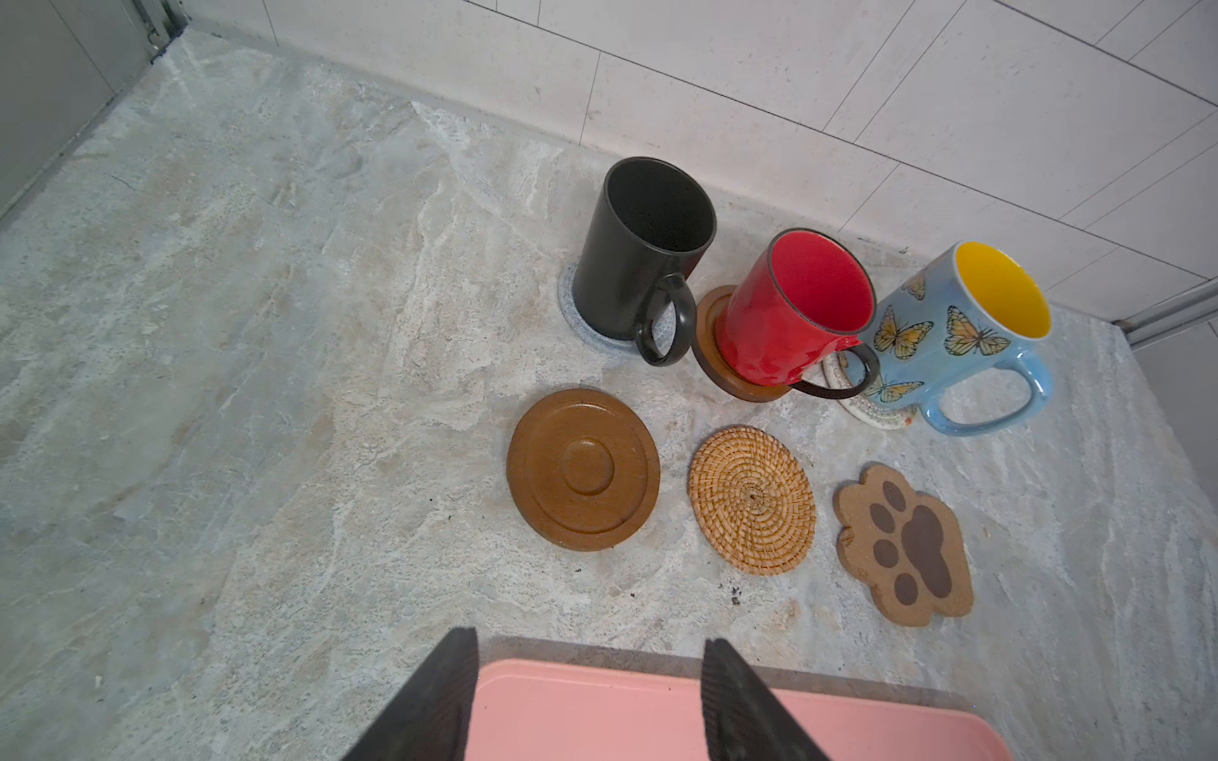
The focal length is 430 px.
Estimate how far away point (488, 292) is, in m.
0.35
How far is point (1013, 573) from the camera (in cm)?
37.0
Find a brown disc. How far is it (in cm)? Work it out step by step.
Position in the image: (581, 453)
Edge pixels: (583, 389), (583, 550)
Size in the image = 550 - 389 = 161 px
True size ≈ 10.8 cm
Depth = focal length * true size / size in the image = 430 * 10.8 / 161 = 28.8 cm
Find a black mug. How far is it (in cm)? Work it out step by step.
Position in the image: (636, 210)
Edge pixels: (585, 240), (690, 273)
Size in the image = sqrt((690 - 585)^2 + (273 - 240)^2) = 110 px
True size ≈ 7.7 cm
Depth = focal length * true size / size in the image = 430 * 7.7 / 110 = 30.1 cm
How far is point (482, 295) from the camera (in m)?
0.35
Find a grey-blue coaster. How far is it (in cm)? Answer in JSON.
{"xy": [590, 339], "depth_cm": 35.1}
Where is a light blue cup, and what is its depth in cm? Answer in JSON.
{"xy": [966, 318], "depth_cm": 30.2}
